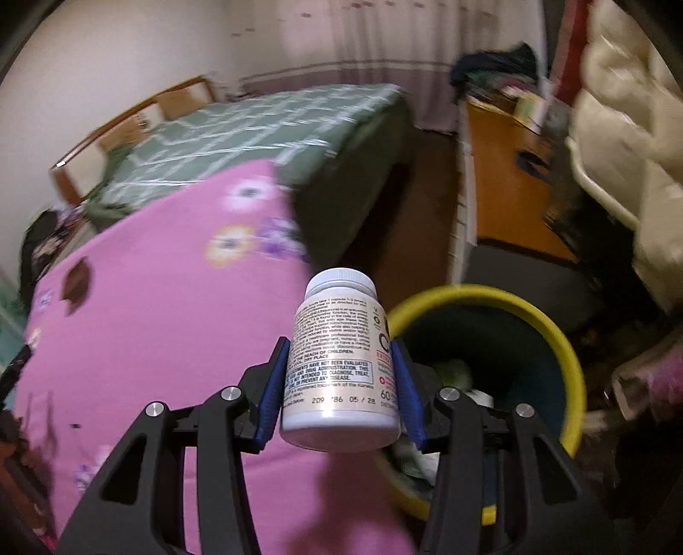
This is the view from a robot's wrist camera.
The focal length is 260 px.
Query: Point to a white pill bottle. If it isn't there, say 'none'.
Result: column 337, row 363
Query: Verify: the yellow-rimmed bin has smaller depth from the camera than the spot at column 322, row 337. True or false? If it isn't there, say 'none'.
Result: False
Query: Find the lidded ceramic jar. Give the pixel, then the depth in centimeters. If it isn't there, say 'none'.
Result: none
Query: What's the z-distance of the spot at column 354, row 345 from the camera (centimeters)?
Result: 9.7 cm
